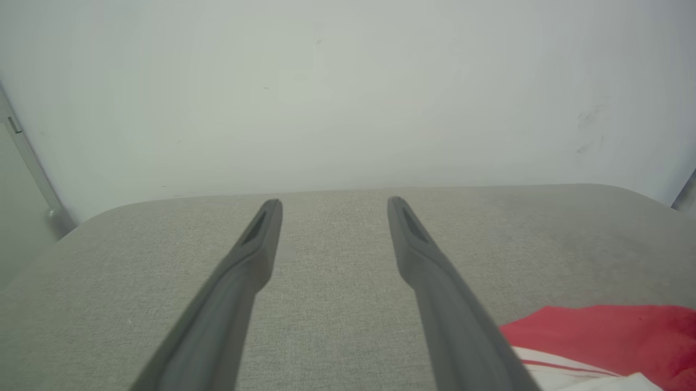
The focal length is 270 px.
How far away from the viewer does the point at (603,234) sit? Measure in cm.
about 38.0 centimeters
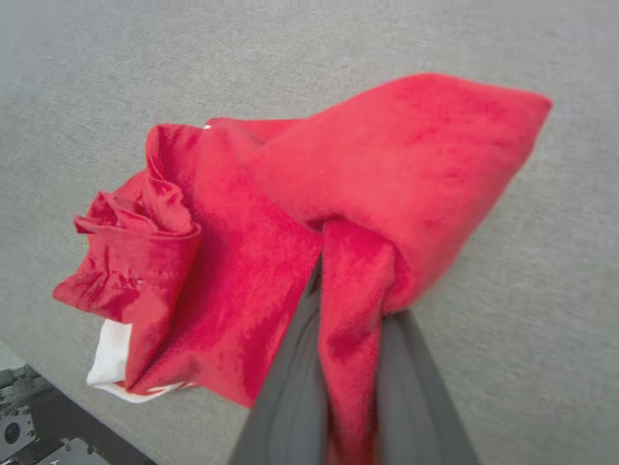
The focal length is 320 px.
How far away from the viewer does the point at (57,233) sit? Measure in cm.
about 25.6 centimeters
